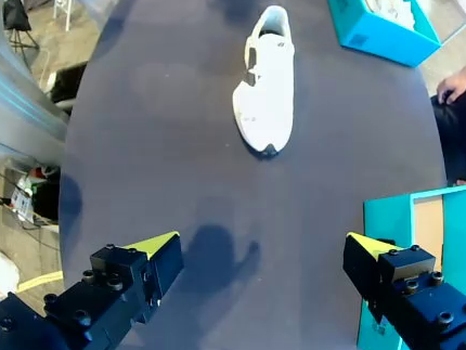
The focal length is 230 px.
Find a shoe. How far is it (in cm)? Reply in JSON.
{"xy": [262, 99], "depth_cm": 37.9}
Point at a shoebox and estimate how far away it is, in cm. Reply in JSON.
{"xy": [365, 33], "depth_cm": 48.3}
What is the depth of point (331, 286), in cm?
39.1
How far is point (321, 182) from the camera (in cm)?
44.0
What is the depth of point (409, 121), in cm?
53.2
